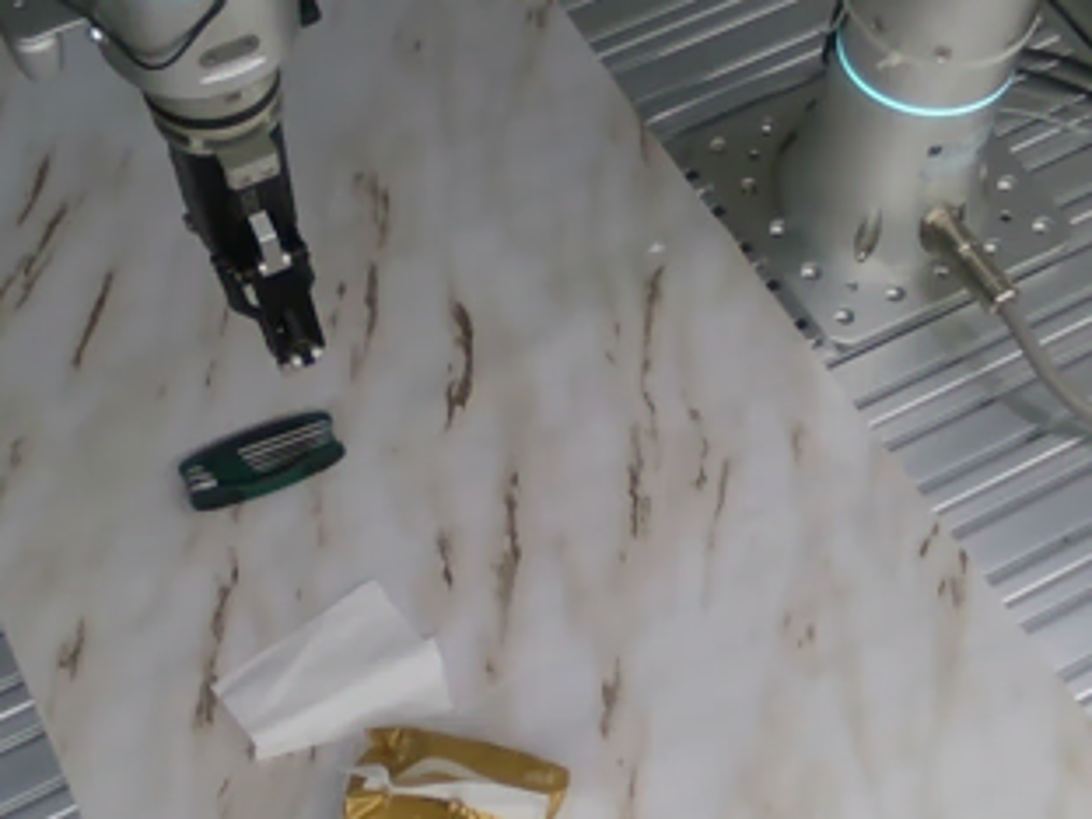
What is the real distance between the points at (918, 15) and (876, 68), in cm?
5.9
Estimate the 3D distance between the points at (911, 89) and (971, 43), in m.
0.053
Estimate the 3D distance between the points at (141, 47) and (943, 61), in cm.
55.5
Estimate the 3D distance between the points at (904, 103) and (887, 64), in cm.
3.2
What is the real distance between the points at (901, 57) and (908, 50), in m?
0.008
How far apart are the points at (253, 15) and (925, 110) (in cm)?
53.7
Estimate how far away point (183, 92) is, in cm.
75.4
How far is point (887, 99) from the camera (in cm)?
109.4
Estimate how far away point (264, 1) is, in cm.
73.1
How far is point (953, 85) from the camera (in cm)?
107.1
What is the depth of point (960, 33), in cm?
102.8
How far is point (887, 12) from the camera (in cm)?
104.1
